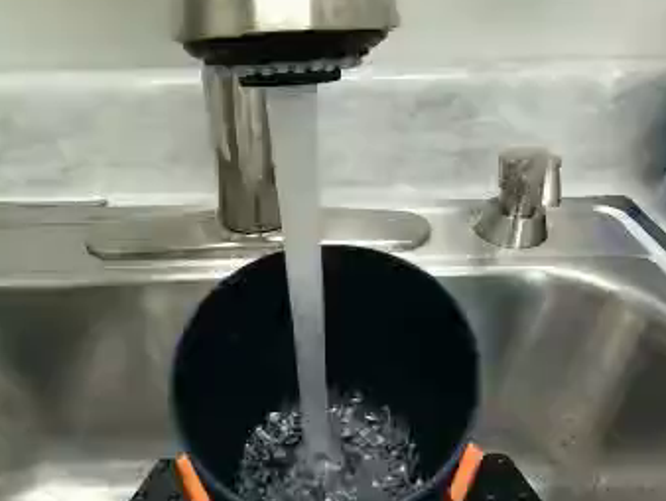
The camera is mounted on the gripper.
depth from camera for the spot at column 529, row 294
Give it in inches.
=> 13.2
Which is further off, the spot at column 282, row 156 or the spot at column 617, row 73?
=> spot at column 617, row 73
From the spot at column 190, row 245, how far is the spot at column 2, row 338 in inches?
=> 6.3
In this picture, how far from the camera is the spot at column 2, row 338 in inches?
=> 13.5
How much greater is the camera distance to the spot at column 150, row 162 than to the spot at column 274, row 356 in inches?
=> 10.7
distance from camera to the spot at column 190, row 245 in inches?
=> 13.5
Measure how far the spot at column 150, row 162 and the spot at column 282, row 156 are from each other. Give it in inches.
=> 13.1
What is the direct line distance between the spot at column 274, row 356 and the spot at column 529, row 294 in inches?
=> 9.5
